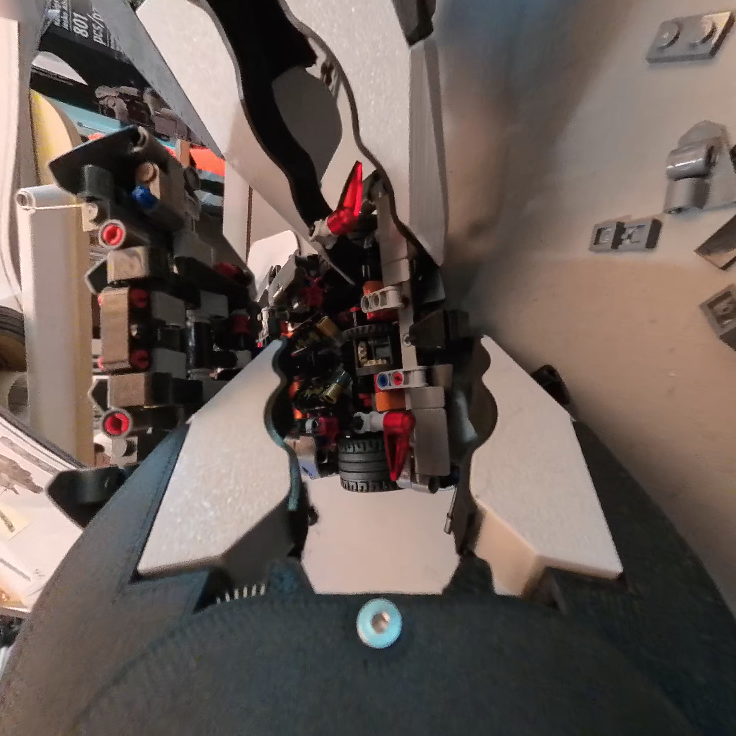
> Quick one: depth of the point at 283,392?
10.2 cm
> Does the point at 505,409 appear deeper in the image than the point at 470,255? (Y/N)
N
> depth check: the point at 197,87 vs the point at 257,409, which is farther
the point at 197,87
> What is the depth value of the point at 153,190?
10.3 cm
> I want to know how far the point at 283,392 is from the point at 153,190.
6.6 cm
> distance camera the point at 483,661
4.4 cm
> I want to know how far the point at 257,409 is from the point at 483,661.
7.2 cm
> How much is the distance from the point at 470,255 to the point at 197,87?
11.2 cm
